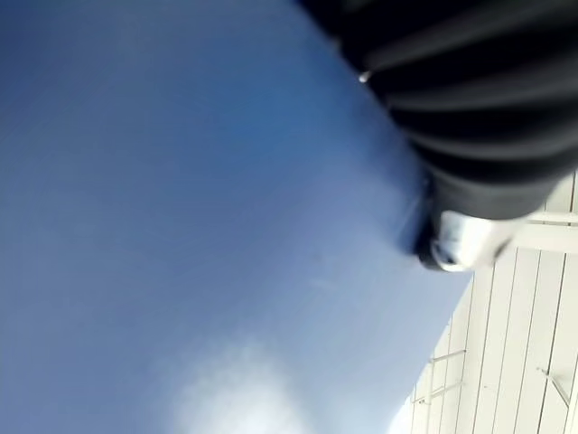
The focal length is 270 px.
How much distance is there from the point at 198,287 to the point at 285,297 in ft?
0.079

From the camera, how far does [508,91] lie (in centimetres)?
4.2

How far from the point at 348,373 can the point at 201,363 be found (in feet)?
0.189

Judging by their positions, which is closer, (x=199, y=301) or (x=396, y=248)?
(x=199, y=301)

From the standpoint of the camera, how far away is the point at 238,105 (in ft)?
0.176

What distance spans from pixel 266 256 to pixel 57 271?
3.9 centimetres

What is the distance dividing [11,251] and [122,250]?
15 mm

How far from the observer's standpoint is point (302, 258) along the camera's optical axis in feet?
0.240

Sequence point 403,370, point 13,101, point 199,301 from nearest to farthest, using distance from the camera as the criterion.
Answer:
point 13,101, point 199,301, point 403,370

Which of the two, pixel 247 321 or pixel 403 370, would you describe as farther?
pixel 403 370

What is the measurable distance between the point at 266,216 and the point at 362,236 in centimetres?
3.3

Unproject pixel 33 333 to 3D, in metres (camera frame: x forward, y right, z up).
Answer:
(0.047, -0.046, -0.019)

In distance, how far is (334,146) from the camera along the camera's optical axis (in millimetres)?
68

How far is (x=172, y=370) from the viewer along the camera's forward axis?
63 mm

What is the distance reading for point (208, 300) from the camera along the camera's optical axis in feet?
0.205

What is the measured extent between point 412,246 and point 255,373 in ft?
0.215

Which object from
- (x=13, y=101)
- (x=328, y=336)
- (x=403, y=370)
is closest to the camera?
(x=13, y=101)

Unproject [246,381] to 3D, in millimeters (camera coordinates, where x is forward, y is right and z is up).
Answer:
(76, -14, -44)

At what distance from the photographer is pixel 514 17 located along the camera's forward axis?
1.48 inches

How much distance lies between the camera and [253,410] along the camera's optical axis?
87mm

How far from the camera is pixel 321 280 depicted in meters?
0.079

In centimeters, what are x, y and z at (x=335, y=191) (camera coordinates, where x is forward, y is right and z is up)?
(7.3, 1.0, 0.9)

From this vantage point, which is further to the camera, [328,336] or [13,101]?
[328,336]
